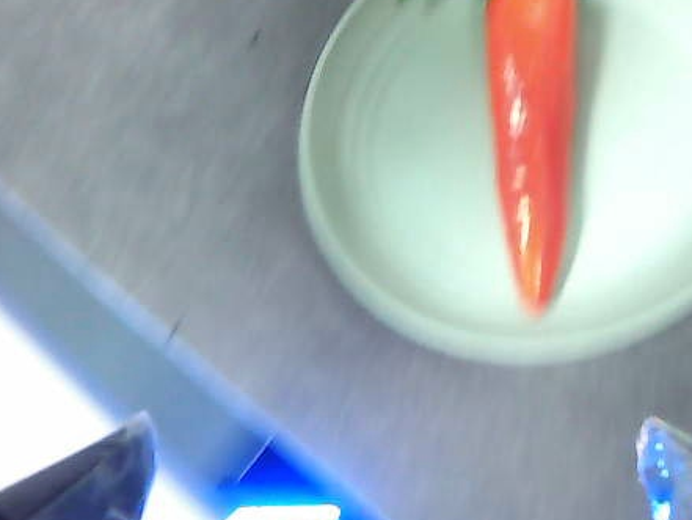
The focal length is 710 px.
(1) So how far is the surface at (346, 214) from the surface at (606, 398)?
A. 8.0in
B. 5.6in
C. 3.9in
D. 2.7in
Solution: B
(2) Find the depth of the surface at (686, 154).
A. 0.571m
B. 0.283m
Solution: B
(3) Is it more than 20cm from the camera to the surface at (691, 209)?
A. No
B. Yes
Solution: B
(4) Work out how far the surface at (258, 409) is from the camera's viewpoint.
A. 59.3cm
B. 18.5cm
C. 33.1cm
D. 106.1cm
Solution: C
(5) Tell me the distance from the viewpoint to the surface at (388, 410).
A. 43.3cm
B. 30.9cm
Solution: B
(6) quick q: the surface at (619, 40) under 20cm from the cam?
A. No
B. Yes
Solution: A
